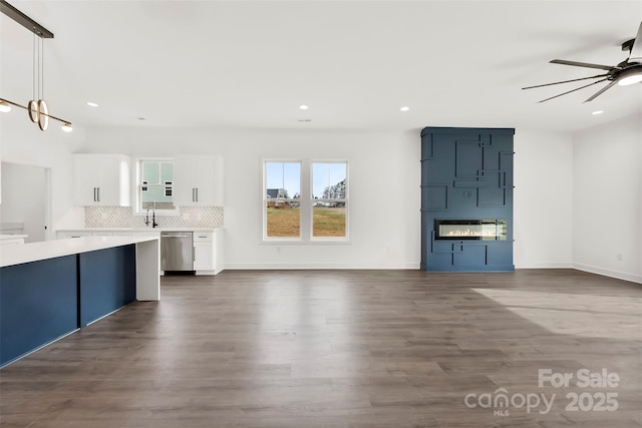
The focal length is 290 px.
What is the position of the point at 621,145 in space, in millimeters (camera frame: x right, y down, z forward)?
(5380, -1221, 5238)

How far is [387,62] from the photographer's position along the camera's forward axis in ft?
10.6

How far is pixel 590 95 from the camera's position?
4.22 metres

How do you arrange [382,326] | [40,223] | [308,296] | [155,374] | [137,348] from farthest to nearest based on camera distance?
1. [40,223]
2. [308,296]
3. [382,326]
4. [137,348]
5. [155,374]

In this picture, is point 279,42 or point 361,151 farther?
point 361,151

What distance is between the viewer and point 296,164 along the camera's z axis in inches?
245

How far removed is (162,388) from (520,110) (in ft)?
19.5

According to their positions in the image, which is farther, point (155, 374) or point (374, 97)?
point (374, 97)

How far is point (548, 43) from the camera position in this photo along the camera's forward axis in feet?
9.41

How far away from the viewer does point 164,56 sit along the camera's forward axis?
10.3 feet

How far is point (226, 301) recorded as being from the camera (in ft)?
12.7

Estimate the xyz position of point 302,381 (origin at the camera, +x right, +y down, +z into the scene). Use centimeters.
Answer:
(-13, 115, 201)

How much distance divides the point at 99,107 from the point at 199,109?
62.3 inches

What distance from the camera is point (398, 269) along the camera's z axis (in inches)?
239

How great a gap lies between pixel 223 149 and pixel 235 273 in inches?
99.6

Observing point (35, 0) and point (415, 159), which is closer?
point (35, 0)

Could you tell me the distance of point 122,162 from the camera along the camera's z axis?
5742 mm

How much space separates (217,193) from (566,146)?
289 inches

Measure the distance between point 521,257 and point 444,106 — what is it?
3.77 metres

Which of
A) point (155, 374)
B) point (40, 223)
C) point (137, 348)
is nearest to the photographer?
point (155, 374)

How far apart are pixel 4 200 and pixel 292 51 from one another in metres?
6.12

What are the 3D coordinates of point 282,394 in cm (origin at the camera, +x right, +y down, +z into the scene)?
(-25, 115, 187)

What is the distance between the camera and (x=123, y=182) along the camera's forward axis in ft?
19.0
